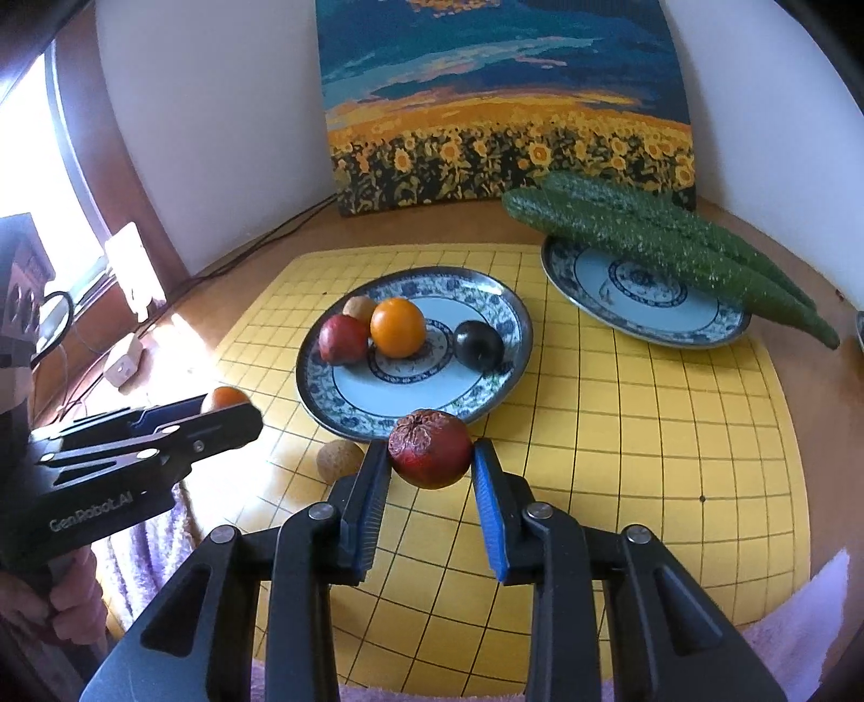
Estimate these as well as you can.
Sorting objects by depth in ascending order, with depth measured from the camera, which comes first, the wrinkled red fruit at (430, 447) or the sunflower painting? the wrinkled red fruit
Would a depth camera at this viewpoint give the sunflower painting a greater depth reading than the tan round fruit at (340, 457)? yes
